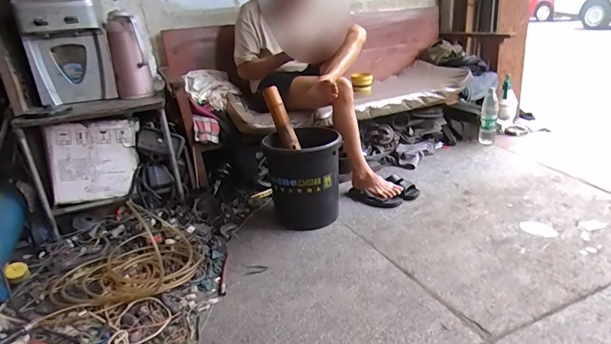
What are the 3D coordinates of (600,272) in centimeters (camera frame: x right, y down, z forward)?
(91.7, 31.2, 123.5)

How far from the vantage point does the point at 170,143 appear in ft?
5.431

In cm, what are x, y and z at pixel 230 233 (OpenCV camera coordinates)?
(-29.9, 24.2, 157.5)

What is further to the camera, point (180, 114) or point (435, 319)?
point (180, 114)

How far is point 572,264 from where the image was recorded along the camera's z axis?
1283 millimetres

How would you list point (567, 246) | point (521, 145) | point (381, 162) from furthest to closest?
point (521, 145) > point (381, 162) > point (567, 246)

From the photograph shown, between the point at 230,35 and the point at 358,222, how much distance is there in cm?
146.6

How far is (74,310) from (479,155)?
2103mm

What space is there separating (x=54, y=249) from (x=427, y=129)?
2048mm

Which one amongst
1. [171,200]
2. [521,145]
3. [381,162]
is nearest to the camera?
[171,200]

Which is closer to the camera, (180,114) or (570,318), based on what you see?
(570,318)

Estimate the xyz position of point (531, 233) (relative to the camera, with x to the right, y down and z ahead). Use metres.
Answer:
(0.836, 0.226, 1.471)

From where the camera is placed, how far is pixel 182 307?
118.6 cm

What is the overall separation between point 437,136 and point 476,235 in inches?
43.90

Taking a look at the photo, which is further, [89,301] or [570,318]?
[89,301]

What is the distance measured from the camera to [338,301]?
1.184m

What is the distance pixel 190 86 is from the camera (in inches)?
82.97

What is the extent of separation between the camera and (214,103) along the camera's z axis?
1992mm

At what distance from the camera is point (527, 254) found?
134.8cm

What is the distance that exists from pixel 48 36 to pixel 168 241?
1076mm

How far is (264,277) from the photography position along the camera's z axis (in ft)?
4.389

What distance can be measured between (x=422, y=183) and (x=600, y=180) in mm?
815

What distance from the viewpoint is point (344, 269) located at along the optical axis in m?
1.334
